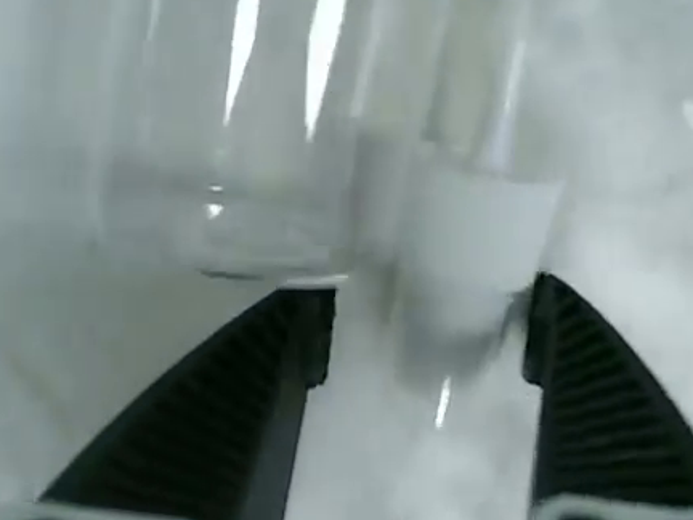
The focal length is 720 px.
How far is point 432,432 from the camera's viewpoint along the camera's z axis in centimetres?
13.6

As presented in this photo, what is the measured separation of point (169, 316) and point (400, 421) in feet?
0.152

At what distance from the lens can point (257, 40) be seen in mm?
121

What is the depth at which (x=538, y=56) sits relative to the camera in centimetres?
11.8

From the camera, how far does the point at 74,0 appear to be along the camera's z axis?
0.121m

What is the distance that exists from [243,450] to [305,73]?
6.2 centimetres

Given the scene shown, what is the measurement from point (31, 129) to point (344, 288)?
6.0 cm

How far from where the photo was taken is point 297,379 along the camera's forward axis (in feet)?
0.397

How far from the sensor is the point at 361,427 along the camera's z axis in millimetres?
137

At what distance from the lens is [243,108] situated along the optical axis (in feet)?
0.407

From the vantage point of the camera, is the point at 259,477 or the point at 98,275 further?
the point at 98,275

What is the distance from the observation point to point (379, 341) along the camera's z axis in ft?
0.438

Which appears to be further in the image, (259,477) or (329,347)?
(329,347)

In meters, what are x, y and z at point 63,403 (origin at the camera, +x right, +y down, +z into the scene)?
(-0.052, 0.026, 0.140)

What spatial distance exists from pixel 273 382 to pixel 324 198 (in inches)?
1.41

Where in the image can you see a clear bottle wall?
(228, 108)

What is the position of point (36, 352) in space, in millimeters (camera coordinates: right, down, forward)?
(-56, 17, 138)
